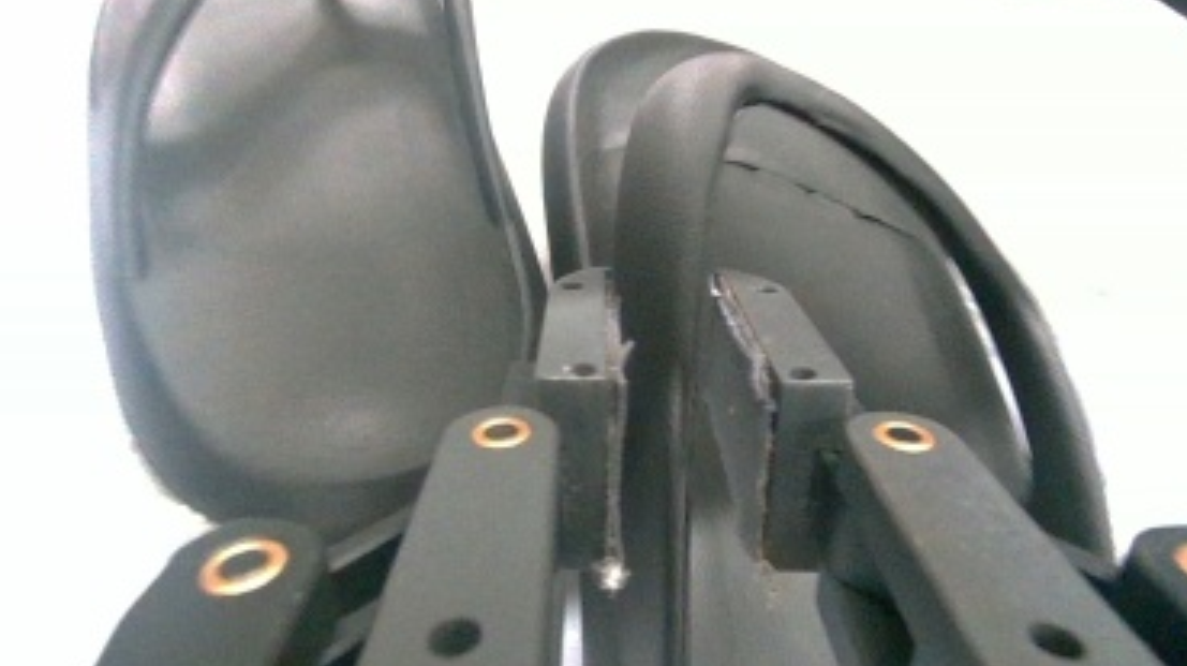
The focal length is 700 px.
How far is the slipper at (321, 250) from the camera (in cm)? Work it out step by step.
Real span ≈ 9.3 cm
Edge pixels: (94, 250), (532, 250)
Span in pixels = 532 - 94 = 438 px
Depth = focal length × real span / span in pixels = 700 × 9.3 / 438 = 14.9 cm
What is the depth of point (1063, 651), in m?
0.052
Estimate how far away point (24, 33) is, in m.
0.235
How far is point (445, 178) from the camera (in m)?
0.181
